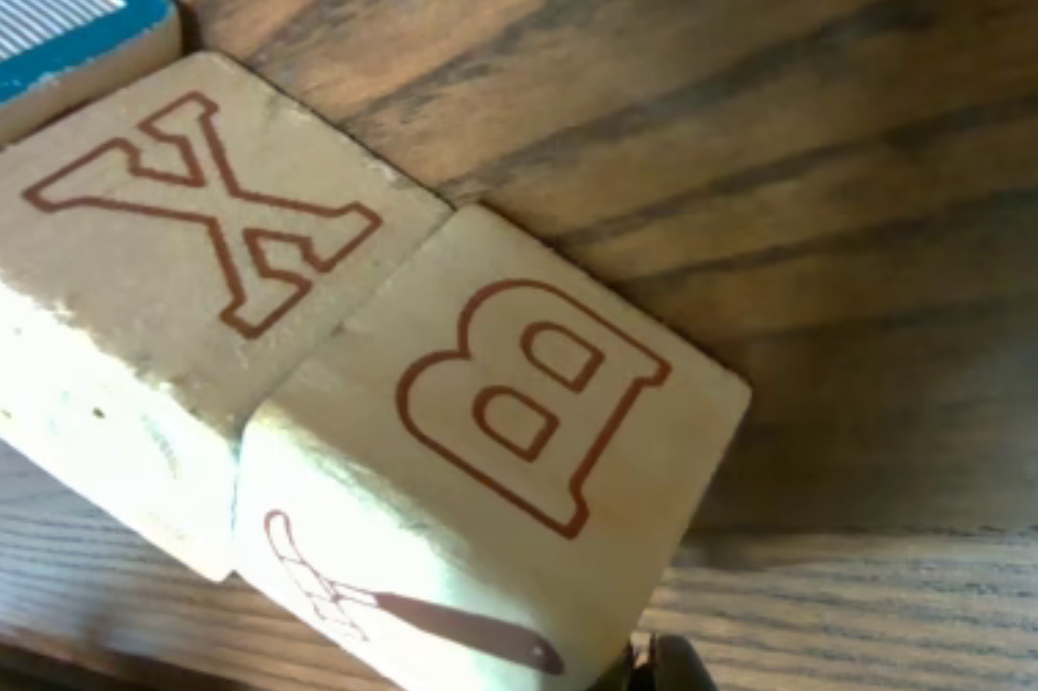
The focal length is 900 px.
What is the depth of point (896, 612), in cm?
9.4
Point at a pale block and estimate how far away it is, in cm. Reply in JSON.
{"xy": [483, 452], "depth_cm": 6.8}
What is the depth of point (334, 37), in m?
0.076
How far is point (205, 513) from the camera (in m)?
0.076
